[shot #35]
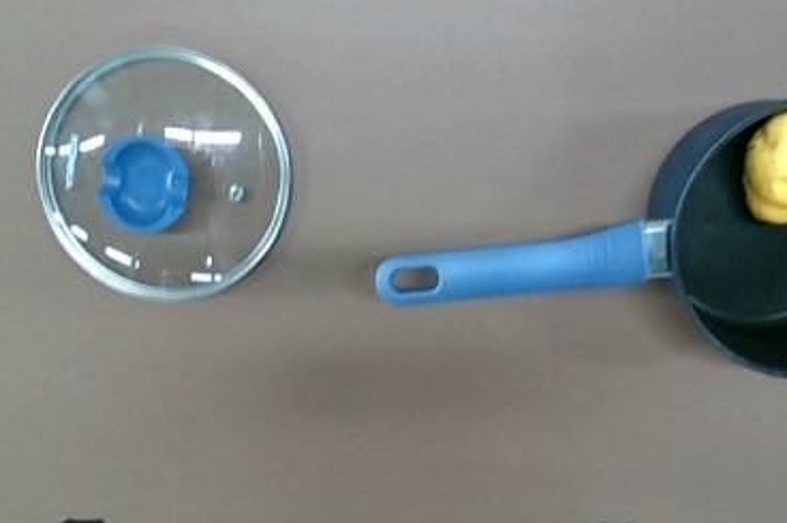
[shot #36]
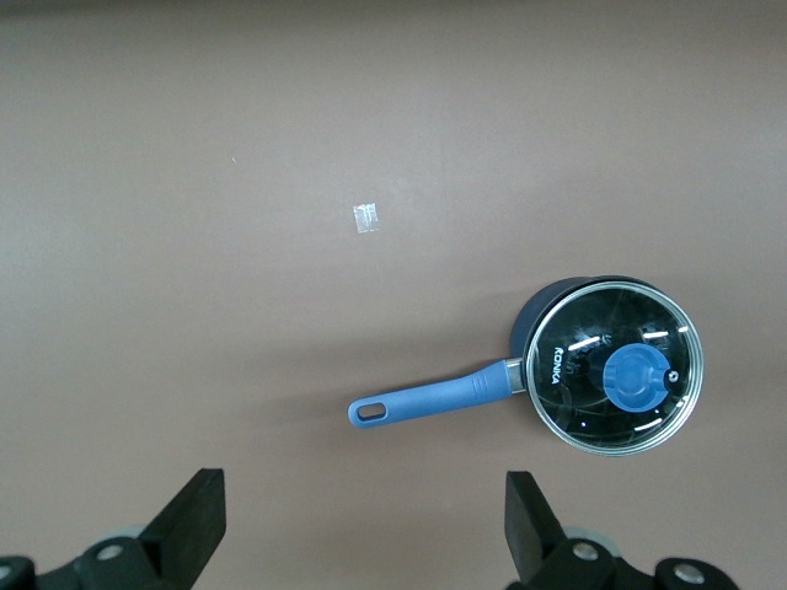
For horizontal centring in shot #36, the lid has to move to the left.
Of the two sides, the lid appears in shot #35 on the left.
